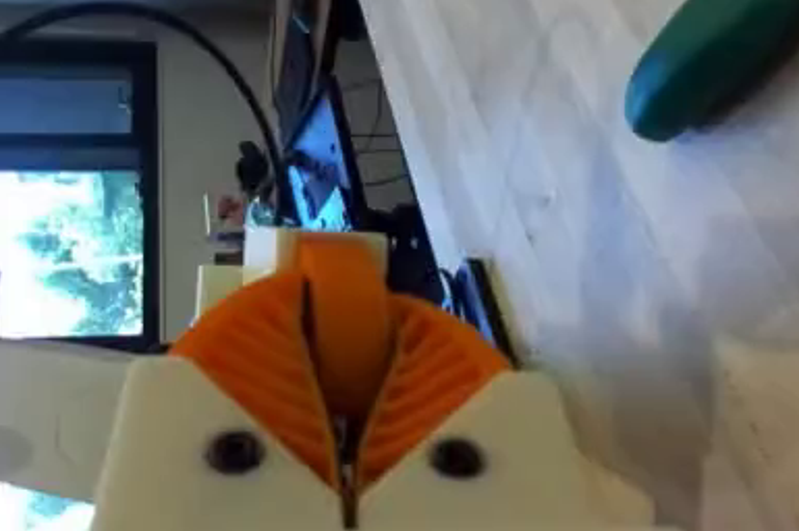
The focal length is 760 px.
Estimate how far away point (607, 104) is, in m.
0.35
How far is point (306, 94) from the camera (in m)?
1.59
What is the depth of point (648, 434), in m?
0.33
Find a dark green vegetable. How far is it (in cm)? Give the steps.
Position in the image: (721, 38)
Opposite edges: (683, 3), (762, 82)
Span in pixels = √((762 − 683)² + (82 − 3)²) = 112 px
True span ≈ 4.0 cm
Distance from the camera = focal length × true span / span in pixels = 760 × 4.0 / 112 = 27.1 cm
